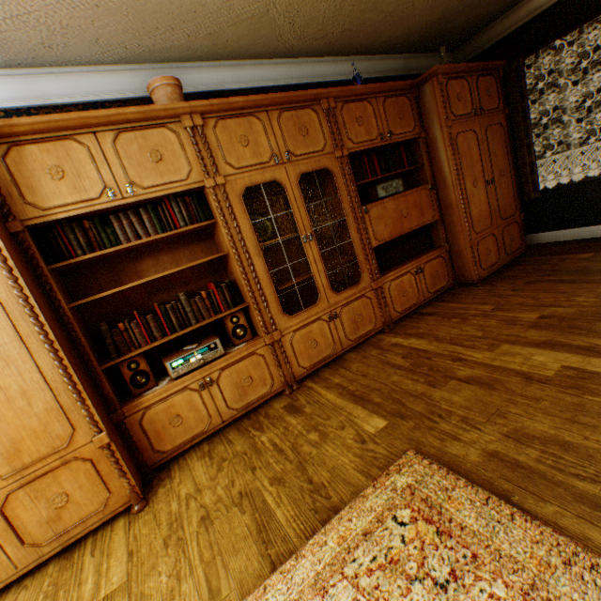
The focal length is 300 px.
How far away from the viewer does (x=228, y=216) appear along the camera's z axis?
2.55 meters

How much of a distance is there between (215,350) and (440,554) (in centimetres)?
194

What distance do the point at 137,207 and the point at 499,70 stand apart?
15.5ft

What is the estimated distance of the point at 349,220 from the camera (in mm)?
3178

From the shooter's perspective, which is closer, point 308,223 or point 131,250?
point 131,250

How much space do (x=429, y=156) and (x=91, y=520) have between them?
4.73 meters

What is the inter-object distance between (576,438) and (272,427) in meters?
1.90

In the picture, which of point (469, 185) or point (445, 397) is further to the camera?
point (469, 185)

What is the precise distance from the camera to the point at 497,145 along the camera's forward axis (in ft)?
13.1

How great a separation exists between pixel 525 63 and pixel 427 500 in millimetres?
5581

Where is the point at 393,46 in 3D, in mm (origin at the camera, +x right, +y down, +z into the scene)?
(1202, -3267, 3865)

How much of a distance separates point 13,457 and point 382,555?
6.77 ft

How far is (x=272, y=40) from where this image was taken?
294 centimetres

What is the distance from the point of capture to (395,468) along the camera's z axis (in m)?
1.68

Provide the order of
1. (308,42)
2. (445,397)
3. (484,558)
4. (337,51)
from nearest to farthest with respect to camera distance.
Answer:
1. (484,558)
2. (445,397)
3. (308,42)
4. (337,51)

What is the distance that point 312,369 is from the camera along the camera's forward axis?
9.93 feet

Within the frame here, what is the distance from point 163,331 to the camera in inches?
96.3

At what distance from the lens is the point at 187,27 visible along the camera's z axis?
2420mm

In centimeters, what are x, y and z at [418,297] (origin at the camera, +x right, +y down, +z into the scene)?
(147, -4, 374)

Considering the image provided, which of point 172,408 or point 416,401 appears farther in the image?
point 172,408

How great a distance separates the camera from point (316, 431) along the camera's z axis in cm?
223

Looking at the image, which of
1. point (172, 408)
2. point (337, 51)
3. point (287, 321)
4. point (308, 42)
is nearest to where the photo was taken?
point (172, 408)

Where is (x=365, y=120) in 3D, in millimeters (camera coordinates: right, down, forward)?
(701, -1931, 3227)
